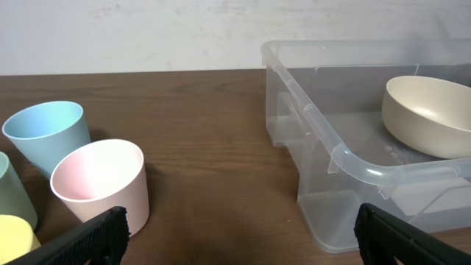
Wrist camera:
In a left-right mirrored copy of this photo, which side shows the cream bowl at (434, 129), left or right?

Left.

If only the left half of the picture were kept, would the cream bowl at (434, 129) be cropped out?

Yes.

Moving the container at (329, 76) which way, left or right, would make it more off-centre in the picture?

Right.

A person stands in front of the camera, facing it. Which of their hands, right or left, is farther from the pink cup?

Left.

